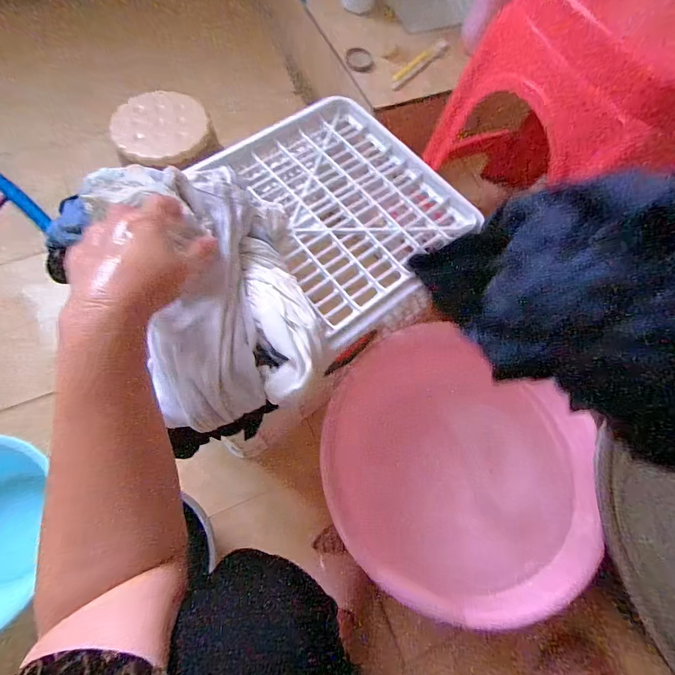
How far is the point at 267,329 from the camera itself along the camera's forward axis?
1.147ft

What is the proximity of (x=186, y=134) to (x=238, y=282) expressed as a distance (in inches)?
20.61

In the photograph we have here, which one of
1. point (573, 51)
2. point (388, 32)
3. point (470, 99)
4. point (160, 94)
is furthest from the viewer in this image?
point (388, 32)

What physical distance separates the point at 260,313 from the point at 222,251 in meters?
0.078

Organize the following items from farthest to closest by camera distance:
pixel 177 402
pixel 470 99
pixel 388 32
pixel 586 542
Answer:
pixel 388 32 → pixel 470 99 → pixel 586 542 → pixel 177 402

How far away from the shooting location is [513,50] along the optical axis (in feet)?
1.569

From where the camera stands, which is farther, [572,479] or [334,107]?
[334,107]

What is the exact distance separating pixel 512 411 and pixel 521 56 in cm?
48.8

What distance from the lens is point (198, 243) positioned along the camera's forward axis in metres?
0.308

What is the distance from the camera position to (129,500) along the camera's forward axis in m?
0.217

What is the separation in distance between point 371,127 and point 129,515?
605 millimetres

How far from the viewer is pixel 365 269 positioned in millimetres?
497

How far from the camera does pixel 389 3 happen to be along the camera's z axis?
94.5cm

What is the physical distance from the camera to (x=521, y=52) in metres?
0.469

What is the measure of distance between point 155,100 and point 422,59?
574 mm

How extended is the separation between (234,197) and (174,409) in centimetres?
24.4

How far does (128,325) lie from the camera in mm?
221

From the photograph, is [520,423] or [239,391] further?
[520,423]

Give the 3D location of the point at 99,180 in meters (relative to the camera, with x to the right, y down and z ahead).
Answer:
(-0.248, -0.163, 0.380)

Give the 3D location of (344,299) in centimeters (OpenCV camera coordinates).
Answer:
(0.8, -4.9, 47.7)

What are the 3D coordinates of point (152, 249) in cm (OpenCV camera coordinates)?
(-12.5, -5.8, 24.5)

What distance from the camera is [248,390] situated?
344 millimetres

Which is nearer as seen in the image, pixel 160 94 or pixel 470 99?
pixel 470 99
